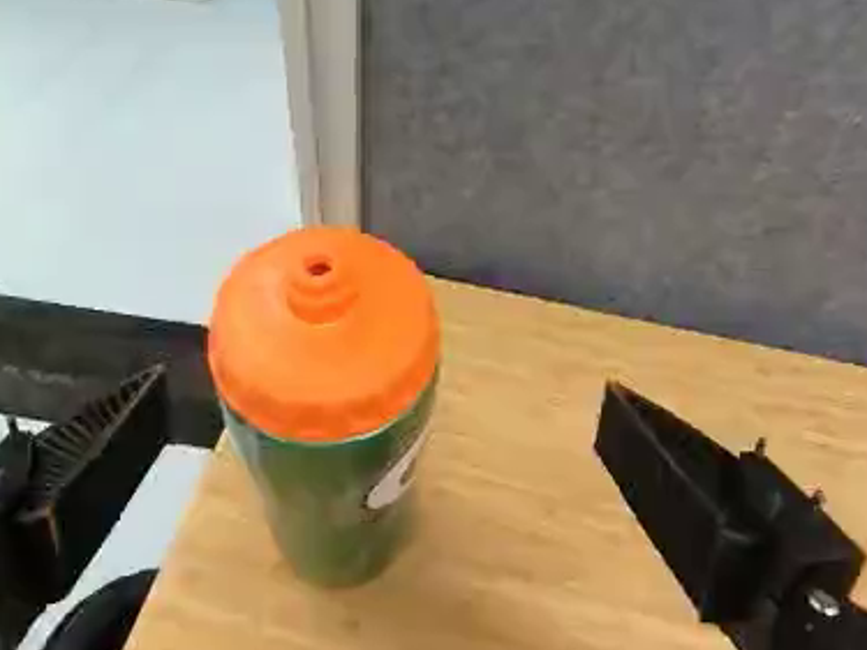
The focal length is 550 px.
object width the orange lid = 0.067 m
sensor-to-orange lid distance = 0.154 m
